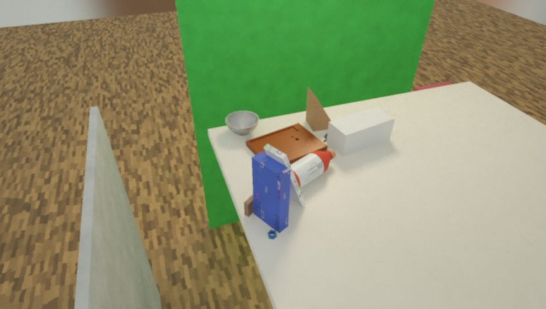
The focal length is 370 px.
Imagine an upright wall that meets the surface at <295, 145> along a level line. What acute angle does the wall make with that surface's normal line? About 0 degrees
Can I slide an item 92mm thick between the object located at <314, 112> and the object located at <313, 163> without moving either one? Yes
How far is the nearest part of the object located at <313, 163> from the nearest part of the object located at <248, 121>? About 210mm
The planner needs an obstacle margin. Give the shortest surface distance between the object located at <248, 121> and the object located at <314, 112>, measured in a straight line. About 170mm
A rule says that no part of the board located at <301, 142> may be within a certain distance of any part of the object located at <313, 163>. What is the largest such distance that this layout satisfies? About 30mm
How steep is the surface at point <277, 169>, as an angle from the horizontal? About 1 degree
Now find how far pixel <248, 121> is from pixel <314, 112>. About 221mm
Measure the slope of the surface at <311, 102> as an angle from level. About 90 degrees
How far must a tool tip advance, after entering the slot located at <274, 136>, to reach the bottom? About 5mm
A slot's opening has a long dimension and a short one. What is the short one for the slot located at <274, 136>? About 34mm
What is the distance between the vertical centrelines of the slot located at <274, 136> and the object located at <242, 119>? About 113mm
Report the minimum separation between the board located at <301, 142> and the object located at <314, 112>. About 26mm
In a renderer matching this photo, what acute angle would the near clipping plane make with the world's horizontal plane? About 52 degrees
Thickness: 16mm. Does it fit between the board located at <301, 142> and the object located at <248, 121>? Yes
